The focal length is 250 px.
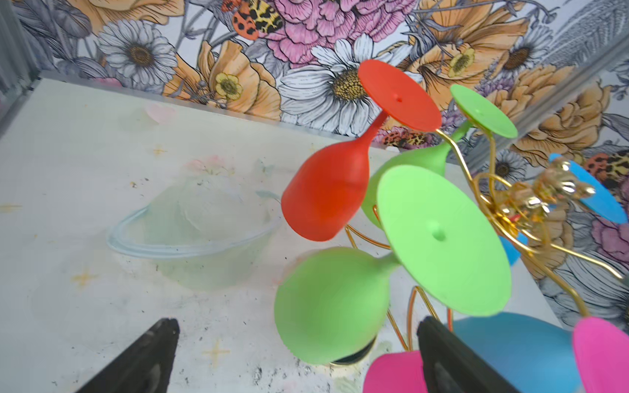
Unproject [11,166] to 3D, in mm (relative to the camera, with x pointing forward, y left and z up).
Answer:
(319, 423, 39)

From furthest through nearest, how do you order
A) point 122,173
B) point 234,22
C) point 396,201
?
point 234,22, point 122,173, point 396,201

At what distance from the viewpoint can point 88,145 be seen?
0.381m

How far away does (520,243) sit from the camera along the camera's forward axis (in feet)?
0.611

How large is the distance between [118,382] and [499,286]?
150 millimetres

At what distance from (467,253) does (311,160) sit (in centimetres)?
16.7

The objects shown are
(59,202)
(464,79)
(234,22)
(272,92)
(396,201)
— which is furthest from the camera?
(464,79)

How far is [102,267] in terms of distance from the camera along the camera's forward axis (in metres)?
0.307

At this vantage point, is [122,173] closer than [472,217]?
No

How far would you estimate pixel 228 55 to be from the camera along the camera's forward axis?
1.594 ft

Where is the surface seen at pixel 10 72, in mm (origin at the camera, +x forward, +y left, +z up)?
(395, 531, 203)

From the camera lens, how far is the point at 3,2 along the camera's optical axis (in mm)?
345

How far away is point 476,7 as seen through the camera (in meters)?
0.513

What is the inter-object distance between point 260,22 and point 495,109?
0.404 m

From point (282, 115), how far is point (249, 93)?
3.85 inches

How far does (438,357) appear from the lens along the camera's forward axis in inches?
3.66

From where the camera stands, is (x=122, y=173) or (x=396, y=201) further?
(x=122, y=173)

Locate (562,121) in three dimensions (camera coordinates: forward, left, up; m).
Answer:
(0.731, -0.676, 0.194)

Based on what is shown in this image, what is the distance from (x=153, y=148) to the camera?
1.399 feet

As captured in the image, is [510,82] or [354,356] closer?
[354,356]

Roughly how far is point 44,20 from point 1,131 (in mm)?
191

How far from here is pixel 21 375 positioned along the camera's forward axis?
23.4 cm

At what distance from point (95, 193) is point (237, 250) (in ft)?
0.724
